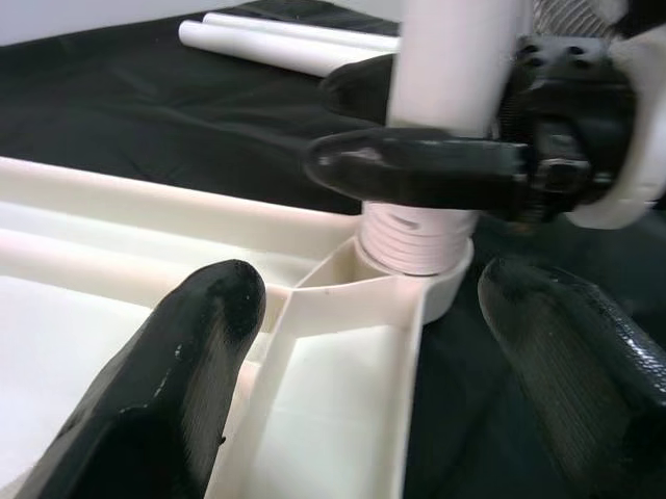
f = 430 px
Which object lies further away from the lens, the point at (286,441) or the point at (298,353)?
the point at (298,353)
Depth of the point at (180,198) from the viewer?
~233mm
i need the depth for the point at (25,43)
~419mm
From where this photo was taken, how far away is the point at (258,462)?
~163mm
